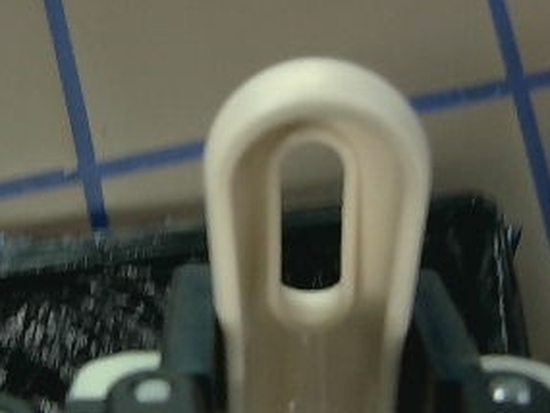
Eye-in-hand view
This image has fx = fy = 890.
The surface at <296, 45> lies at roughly 48.9 centimeters from the camera.
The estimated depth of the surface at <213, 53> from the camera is 48.5 centimeters.
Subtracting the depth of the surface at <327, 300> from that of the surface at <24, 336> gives 28.3 centimeters.
